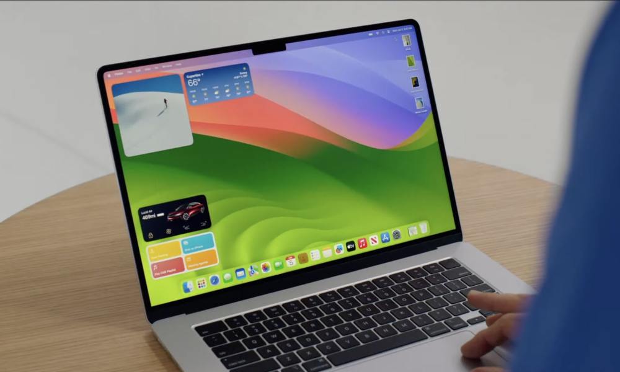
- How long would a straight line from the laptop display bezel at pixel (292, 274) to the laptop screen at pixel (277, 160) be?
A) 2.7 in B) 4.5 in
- B)
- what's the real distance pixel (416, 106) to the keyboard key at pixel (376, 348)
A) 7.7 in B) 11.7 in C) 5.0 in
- B)
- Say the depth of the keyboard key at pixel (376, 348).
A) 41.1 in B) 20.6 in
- A)
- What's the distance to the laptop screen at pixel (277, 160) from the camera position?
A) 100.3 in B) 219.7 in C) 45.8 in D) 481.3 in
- C)
